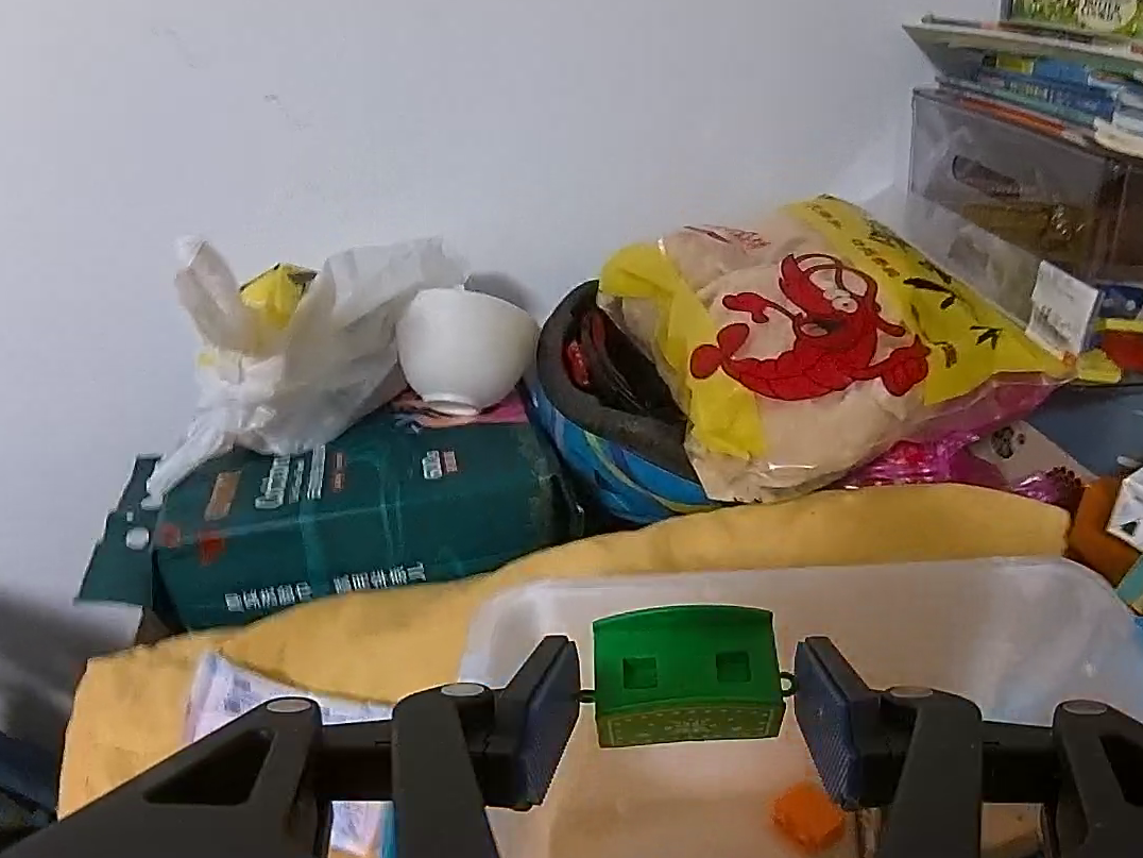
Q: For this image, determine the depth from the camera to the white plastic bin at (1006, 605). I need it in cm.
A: It's roughly 33.0 cm from the lens.
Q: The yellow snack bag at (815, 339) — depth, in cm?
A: I'd say 42.6 cm.
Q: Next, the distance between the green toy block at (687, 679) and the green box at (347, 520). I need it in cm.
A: About 35.2 cm, straight-line.
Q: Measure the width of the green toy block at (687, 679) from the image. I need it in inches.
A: That'd be about 1.4 in.
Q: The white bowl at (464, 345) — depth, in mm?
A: Close to 490 mm.
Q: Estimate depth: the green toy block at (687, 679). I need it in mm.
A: The green toy block at (687, 679) sits about 145 mm away.
